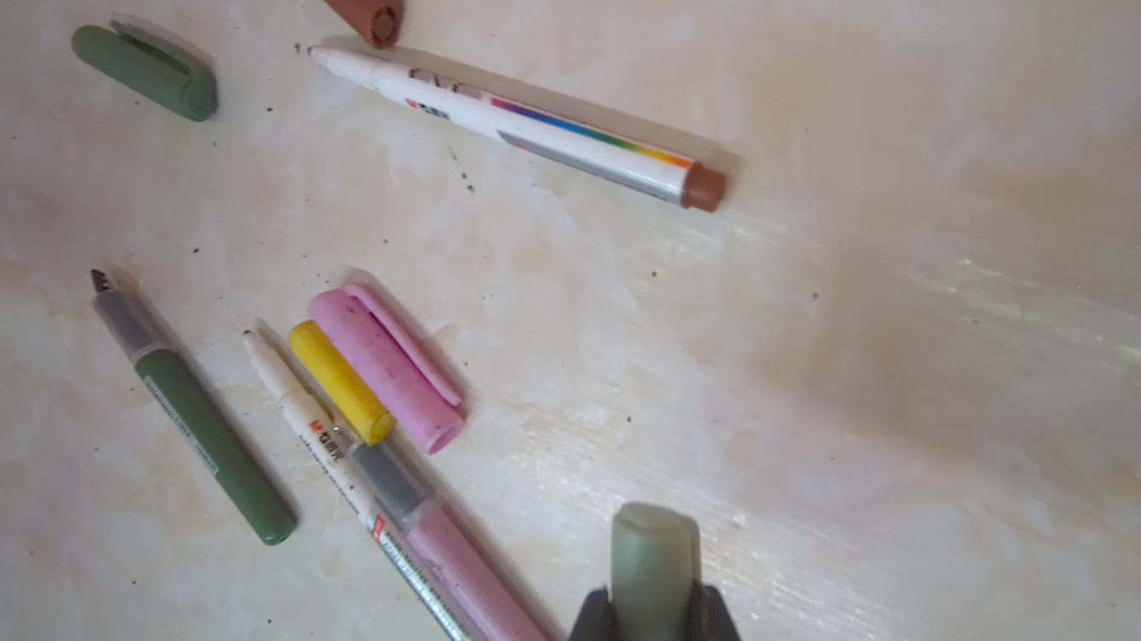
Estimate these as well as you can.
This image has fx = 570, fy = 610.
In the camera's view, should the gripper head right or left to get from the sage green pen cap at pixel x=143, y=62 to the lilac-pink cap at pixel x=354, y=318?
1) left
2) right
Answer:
2
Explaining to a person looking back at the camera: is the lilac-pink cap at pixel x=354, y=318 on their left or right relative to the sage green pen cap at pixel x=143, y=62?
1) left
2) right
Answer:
1
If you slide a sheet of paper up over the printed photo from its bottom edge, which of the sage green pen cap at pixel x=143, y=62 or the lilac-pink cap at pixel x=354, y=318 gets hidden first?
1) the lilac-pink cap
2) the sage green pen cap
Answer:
1
